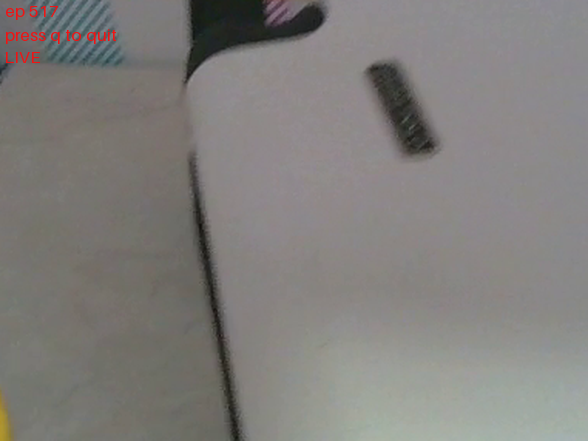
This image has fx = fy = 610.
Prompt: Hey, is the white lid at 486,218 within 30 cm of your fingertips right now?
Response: Yes

